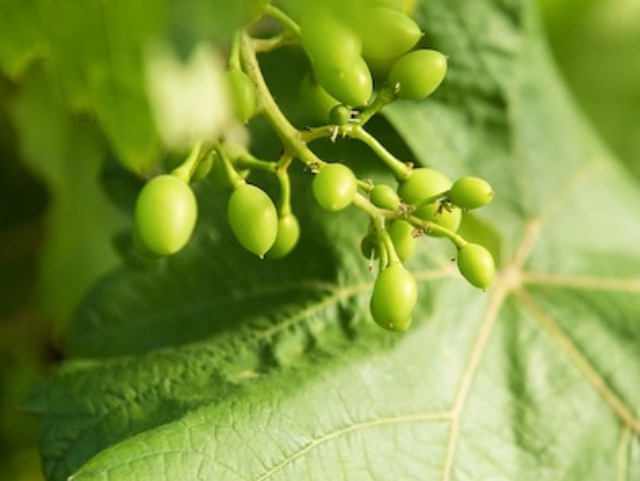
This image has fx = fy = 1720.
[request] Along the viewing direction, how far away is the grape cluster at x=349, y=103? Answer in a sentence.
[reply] From the viewpoint of this photo, the grape cluster at x=349, y=103 is 0.210 meters away.
